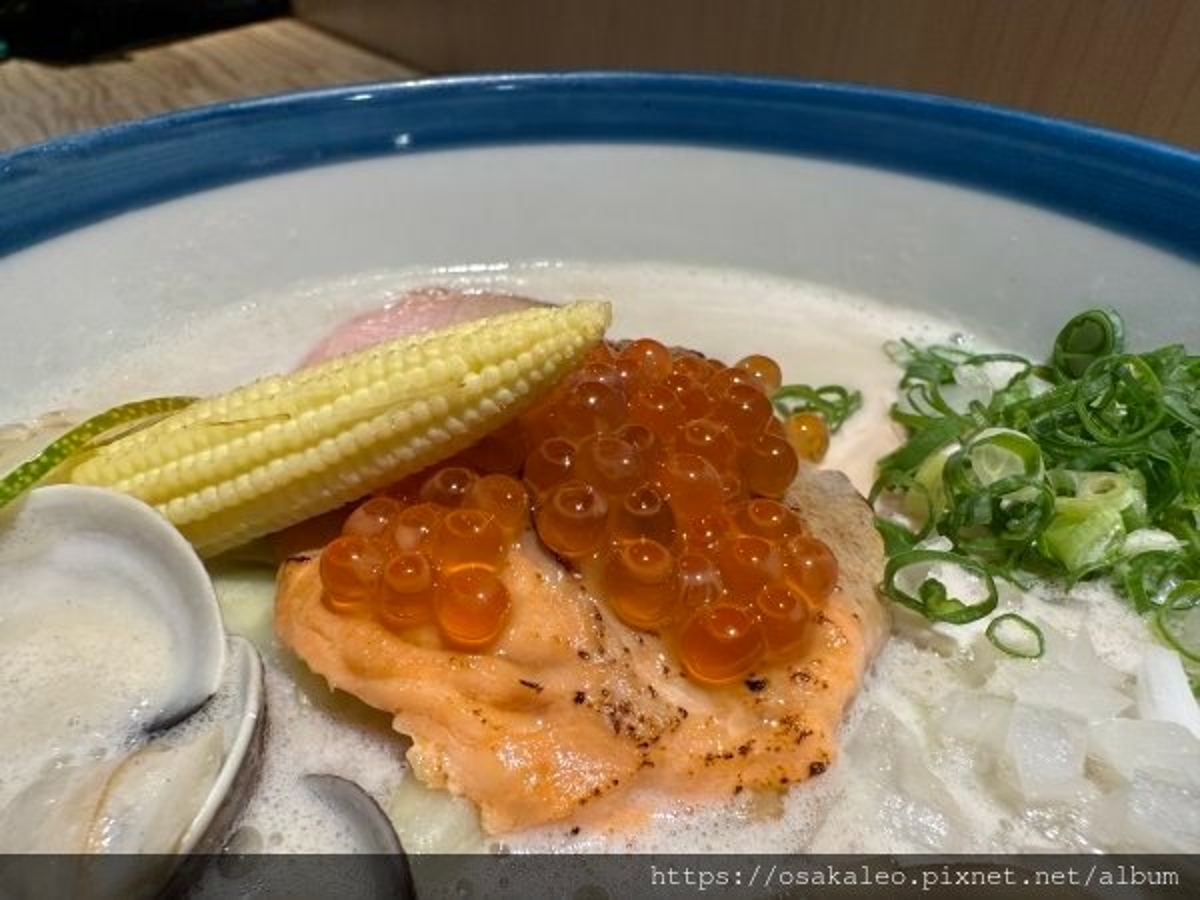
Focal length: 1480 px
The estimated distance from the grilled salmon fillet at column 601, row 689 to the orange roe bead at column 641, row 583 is 0.010 metres.
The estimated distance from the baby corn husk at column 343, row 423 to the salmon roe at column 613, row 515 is 0.026 metres.
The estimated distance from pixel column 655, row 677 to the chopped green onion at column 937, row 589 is 0.032 metres.
